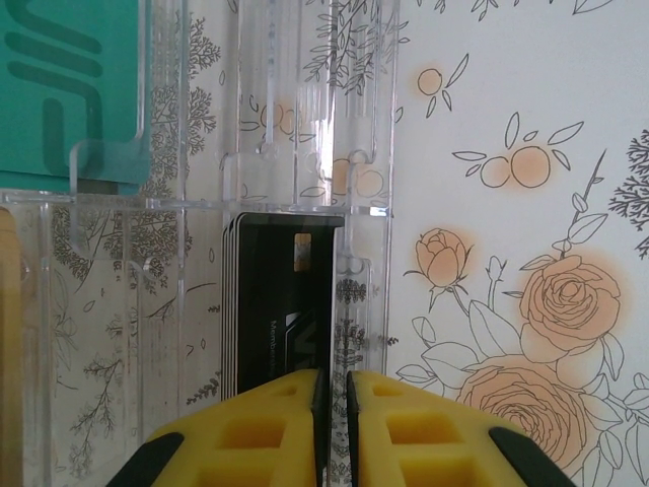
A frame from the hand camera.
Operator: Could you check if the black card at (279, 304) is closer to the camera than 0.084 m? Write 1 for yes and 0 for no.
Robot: 0
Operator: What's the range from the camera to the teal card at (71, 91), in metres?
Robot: Estimated at 0.095 m.
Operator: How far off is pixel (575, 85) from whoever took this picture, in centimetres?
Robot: The camera is 11.6 cm from pixel (575, 85).
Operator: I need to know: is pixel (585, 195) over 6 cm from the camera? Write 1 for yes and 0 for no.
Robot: 1
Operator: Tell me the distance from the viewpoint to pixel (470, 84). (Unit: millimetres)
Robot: It's about 126 mm away.
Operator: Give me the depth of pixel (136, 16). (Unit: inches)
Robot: It's roughly 4.2 in from the lens.
